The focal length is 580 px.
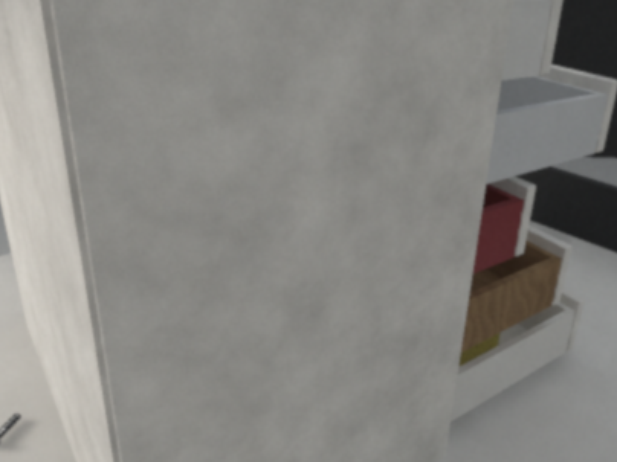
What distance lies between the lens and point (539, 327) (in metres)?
0.650

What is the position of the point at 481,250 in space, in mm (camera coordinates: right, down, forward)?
(162, 18, 520)

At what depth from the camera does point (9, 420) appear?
63.5cm

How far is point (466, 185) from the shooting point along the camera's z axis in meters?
0.437

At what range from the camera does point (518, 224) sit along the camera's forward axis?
536mm

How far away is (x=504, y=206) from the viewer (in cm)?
51.2

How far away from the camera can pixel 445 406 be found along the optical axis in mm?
550

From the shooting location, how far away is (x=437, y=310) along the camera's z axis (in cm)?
48.1

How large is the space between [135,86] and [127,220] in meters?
0.068

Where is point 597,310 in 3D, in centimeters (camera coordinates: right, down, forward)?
(42.3, 11.6, 80.6)

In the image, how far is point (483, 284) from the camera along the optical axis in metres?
0.672

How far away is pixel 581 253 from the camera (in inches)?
37.45

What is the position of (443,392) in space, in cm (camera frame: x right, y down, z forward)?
(12.8, 15.0, 53.9)

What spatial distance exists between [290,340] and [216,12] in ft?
0.718
